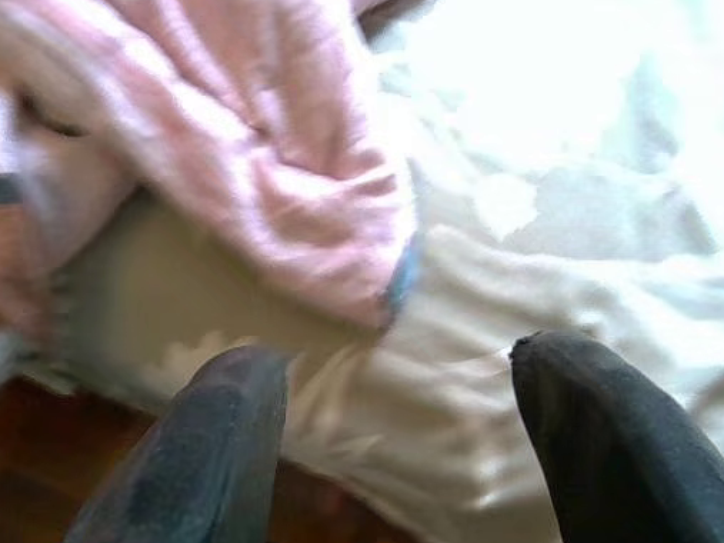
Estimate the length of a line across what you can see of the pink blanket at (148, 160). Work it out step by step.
True size ≈ 15.1 cm
Opposite edges: (3, 160), (401, 160)
Apparent size = 401 - 3 = 398 px
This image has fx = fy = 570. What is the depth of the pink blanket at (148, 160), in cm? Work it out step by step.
Distance from the camera = focal length · true size / apparent size = 570 · 15.1 / 398 = 21.6 cm
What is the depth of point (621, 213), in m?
0.284
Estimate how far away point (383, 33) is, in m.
0.276
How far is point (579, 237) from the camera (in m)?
0.280
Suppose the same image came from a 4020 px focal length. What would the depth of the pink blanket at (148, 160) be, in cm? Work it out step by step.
Distance from the camera = focal length · true size / apparent size = 4020 · 15.1 / 398 = 152.5 cm
